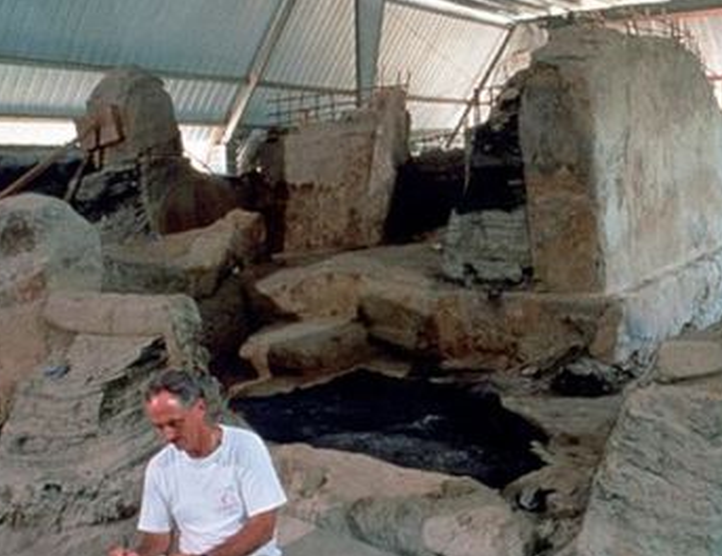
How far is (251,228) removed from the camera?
32.9 feet

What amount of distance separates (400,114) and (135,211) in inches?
116

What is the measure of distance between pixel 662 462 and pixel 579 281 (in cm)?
362

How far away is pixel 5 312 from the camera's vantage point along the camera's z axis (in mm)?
6685

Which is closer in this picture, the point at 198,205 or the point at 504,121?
the point at 504,121

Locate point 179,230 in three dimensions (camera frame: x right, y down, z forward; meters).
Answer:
(-1.90, -0.49, 11.13)

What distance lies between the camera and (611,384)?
23.3 ft

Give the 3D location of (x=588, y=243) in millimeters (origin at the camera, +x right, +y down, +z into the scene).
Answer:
(1708, -262, 7643)

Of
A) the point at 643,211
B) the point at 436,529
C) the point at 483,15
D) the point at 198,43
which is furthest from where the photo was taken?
the point at 483,15

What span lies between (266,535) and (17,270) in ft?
11.0

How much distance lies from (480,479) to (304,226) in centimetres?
611

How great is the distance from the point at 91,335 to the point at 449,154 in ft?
19.3

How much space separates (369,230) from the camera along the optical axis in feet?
35.4

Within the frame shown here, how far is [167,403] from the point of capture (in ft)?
13.1

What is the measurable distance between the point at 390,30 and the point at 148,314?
16670 mm

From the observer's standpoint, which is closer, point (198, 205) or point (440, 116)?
point (198, 205)

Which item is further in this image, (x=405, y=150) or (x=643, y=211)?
(x=405, y=150)

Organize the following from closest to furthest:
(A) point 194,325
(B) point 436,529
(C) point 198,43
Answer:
(B) point 436,529 < (A) point 194,325 < (C) point 198,43

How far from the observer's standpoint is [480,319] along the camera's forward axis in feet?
26.8

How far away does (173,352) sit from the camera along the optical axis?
6102 mm

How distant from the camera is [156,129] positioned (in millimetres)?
10998

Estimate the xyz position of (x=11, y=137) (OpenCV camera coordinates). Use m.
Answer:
(-5.81, -2.32, 17.99)

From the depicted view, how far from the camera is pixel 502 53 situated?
25006mm
